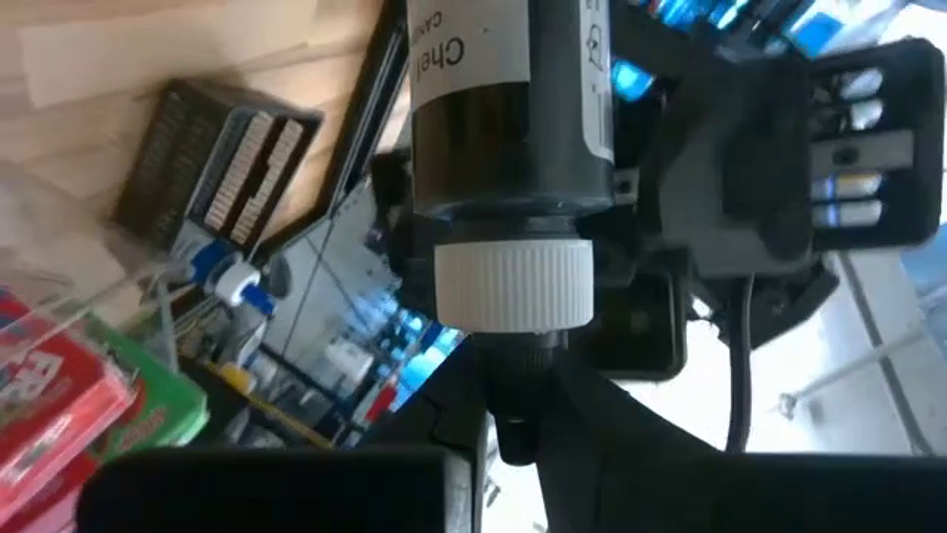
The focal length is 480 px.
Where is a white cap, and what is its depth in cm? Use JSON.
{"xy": [514, 283], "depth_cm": 8.4}
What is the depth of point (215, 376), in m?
2.278
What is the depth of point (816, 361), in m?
3.157
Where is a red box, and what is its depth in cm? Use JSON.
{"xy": [67, 394], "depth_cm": 19.3}
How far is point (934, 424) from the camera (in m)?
2.660
